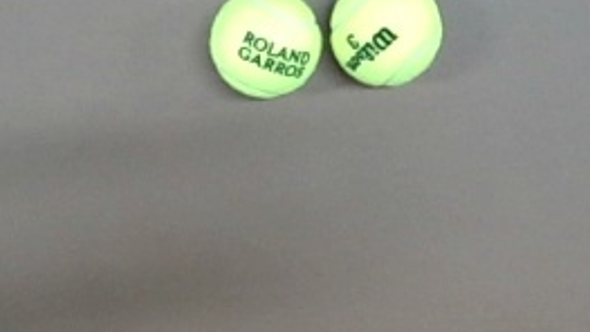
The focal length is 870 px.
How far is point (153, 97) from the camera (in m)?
0.57
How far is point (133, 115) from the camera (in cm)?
57.5
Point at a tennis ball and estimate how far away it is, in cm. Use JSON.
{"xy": [384, 21], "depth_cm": 50.0}
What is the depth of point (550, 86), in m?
0.57
